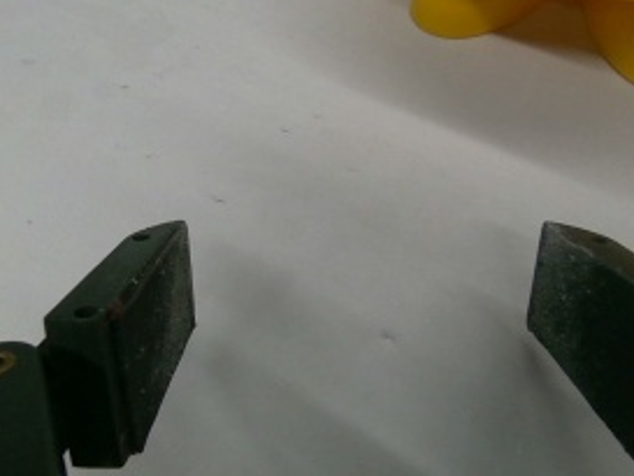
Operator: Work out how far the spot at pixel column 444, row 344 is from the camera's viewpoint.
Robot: 109 millimeters
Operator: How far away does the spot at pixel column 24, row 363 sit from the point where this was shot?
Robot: 61 millimeters
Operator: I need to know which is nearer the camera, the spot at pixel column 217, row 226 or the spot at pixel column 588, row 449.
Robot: The spot at pixel column 588, row 449
